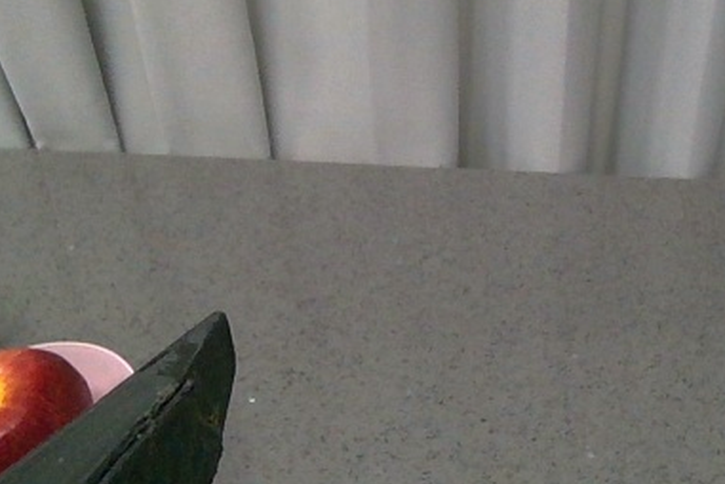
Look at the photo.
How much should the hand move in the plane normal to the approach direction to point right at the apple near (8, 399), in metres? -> Move 0.226 metres to the left and 0.205 metres down.
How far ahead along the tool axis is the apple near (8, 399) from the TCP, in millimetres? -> 175 millimetres ahead.
